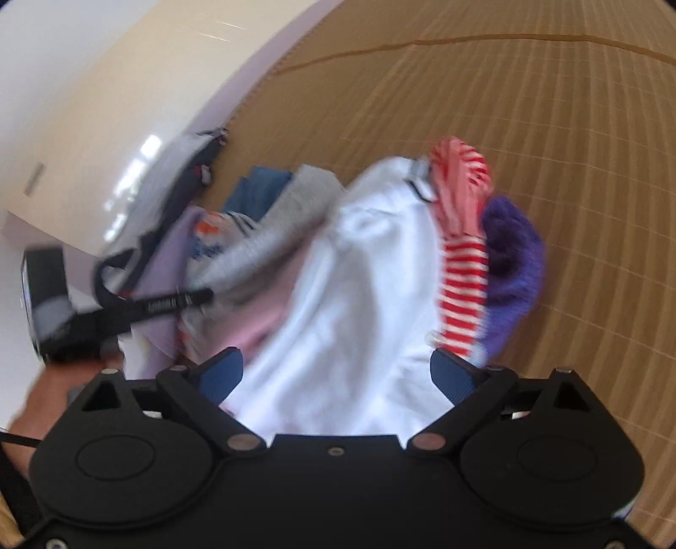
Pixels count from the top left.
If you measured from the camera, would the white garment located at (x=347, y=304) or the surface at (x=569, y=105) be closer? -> The white garment located at (x=347, y=304)
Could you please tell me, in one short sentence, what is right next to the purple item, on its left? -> A red-and-white striped piece of fabric is right next to the purple item, on its left.
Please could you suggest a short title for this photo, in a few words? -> Gripper facing a laundry pile
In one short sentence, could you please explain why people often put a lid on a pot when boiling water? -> A lid keeps the heat in, so the water boils faster and uses less energy.
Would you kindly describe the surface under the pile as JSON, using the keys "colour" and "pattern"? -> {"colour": "brown", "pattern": "striped"}
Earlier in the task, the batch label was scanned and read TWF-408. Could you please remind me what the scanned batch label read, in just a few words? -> TWF-408
